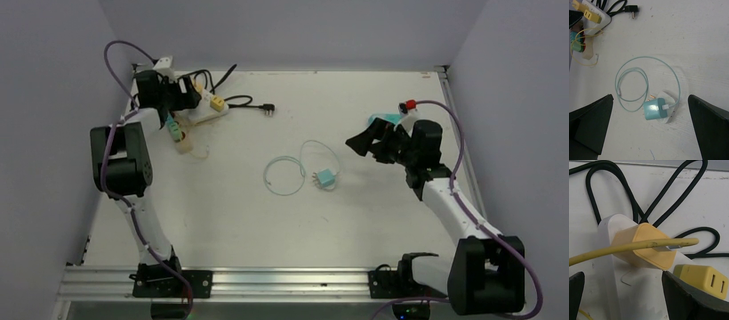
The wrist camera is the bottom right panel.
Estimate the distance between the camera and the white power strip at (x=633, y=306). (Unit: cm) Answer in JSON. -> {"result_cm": 15.5}
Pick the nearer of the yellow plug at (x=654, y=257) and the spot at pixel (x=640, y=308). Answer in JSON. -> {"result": "yellow plug at (x=654, y=257)"}
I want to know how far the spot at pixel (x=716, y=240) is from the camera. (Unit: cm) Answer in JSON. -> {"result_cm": 28.0}
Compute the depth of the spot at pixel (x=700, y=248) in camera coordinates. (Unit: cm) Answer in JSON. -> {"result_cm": 27.0}
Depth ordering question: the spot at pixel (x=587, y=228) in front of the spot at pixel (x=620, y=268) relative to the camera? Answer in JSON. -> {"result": false}
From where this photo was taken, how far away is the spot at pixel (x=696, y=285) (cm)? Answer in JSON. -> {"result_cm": 15.9}
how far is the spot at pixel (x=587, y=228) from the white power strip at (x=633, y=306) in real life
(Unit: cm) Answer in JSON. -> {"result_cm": 12.2}
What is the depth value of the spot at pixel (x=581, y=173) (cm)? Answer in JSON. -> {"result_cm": 23.0}
